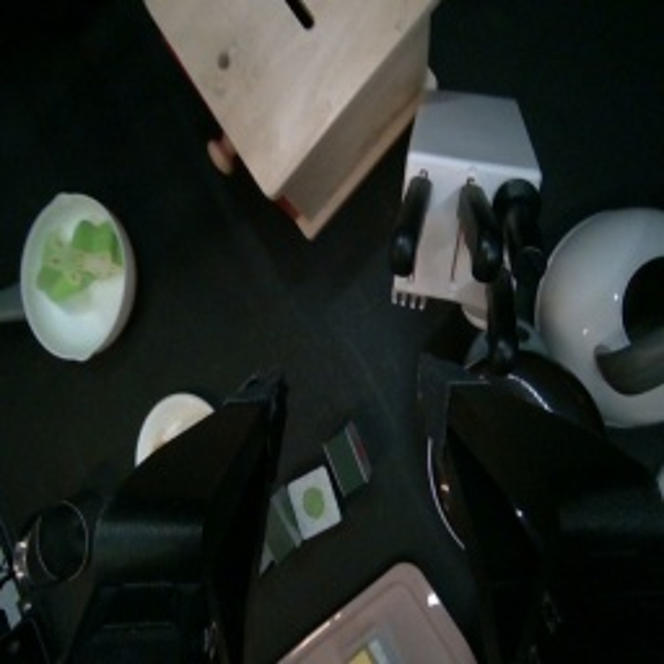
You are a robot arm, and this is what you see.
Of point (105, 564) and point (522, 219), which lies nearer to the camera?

Point (105, 564) is closer to the camera.

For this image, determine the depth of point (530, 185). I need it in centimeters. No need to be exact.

Its depth is about 21cm.

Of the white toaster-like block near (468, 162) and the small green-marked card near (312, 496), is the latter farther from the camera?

yes

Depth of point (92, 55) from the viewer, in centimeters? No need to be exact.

Depth: 41cm.

